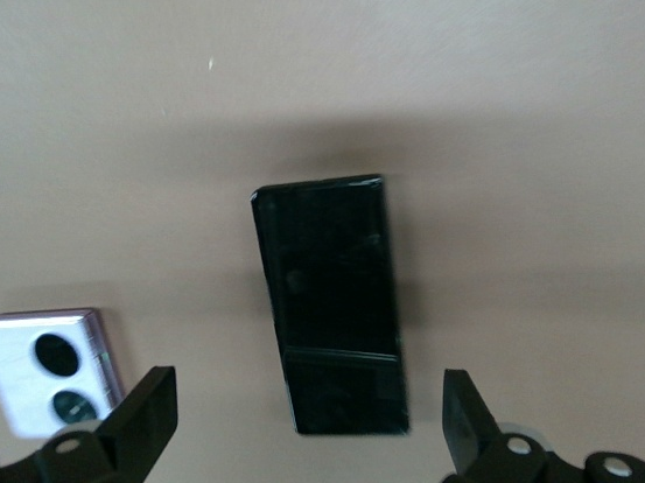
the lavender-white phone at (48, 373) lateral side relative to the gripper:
Left.
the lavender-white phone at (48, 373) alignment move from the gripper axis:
17.3 centimeters to the left / 5.2 centimeters down.
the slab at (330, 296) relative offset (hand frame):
0.5 centimeters to the right / 0.8 centimeters up / 7.8 centimeters forward.
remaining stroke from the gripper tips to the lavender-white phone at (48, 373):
11.3 centimeters.
